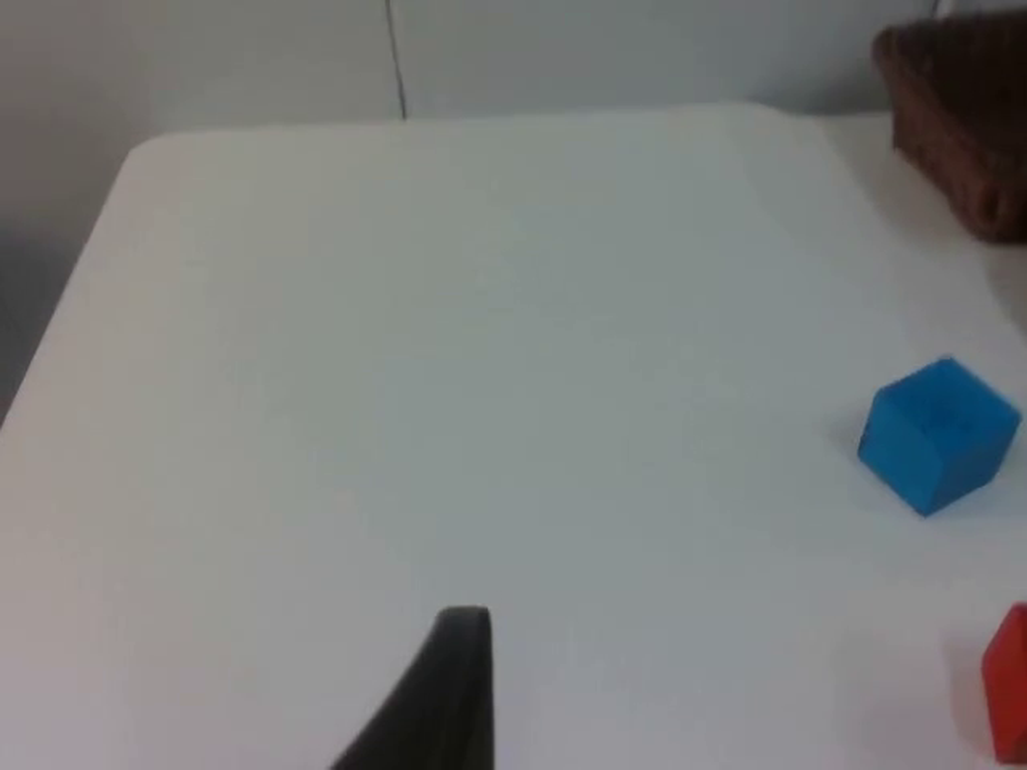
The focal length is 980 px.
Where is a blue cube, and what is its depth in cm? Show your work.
Location: (939, 435)
Edges: (887, 485), (983, 382)
Size in pixels = sqrt((983 - 887)^2 + (485 - 382)^2) = 141 px
Physical size: about 6.9 cm
Distance = focal length * physical size / size in pixels = 980 * 6.9 / 141 = 48.0 cm
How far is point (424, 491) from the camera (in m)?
0.531
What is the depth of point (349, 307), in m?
0.638
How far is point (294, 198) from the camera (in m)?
0.723
